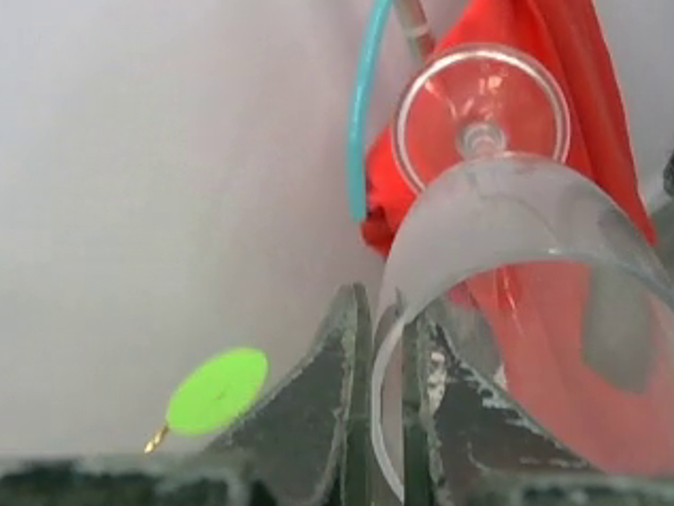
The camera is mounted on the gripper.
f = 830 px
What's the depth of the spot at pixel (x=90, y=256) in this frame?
around 0.654m

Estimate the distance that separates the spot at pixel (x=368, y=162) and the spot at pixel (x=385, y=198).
around 0.027m

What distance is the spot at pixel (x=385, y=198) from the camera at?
around 0.495m

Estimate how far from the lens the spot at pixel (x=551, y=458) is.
around 0.077m

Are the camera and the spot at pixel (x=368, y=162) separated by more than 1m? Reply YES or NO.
NO

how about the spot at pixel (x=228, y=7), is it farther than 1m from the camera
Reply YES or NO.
NO

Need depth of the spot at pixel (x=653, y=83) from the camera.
around 0.904m

